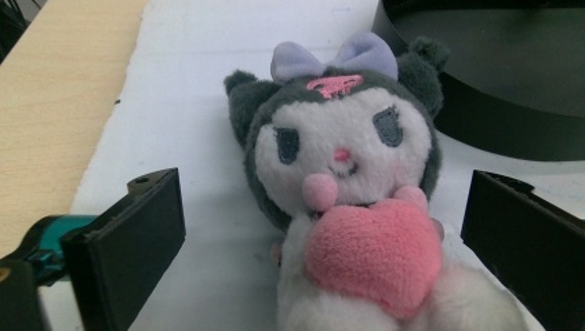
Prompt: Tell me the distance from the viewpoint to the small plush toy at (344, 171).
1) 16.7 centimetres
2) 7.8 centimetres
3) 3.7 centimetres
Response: 2

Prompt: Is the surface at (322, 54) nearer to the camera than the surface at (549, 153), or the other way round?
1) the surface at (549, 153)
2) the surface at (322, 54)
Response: 1

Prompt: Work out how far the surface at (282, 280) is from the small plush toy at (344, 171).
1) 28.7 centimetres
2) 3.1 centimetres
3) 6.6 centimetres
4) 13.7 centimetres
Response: 2

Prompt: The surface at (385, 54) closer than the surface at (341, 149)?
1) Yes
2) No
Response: 2

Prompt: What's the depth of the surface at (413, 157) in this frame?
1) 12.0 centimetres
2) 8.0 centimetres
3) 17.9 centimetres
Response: 2

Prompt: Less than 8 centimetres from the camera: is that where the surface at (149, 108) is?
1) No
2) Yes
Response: 1

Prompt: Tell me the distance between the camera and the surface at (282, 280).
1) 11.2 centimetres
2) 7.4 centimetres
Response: 2

